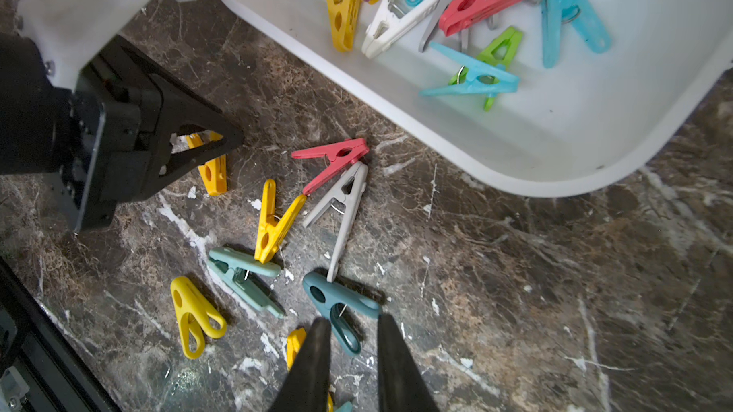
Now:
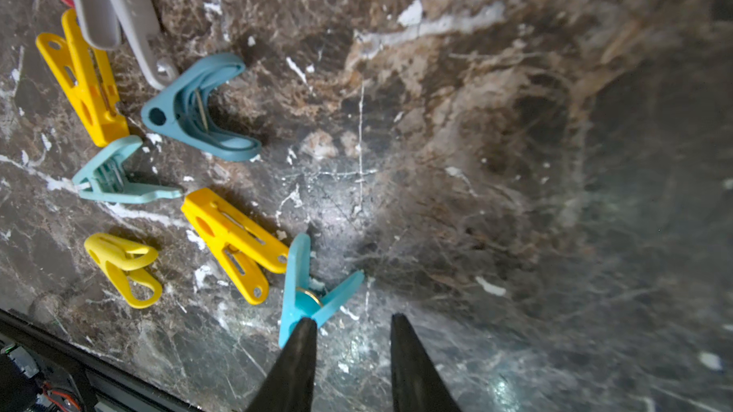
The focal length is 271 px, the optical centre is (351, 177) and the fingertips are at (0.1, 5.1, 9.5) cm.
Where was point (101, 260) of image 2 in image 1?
[183, 308]
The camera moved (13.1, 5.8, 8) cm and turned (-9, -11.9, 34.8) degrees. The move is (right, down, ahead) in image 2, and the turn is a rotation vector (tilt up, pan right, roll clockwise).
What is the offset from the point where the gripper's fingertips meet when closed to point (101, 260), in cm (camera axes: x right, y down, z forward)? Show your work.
Same point in image 1: (183, 308)
Lens distortion: small
Corrected for the turn = (183, 308) rotated by (9, 11.9, -34.8) degrees = (335, 300)
Disparity in x = 335 - 101 = 234 px
Pixels from centre = 335 - 351 = -16 px
Depth = (focal length × move right - pixels from centre × move ahead) / disparity = (271 × 13.1 - (-16) × 8) / 234 = (3550.1 - (-128)) / 234 = 3678.1 / 234 = 15.7 cm
Right of the camera ≈ -14.6 cm
Down from the camera ≈ 4.5 cm
Offset = (right, down, depth) - fingertips = (-14.6, 4.5, 15.7) - (0.1, 5.1, 9.5) = (-14.7, -0.6, 6.2) cm
Between the fingers? no
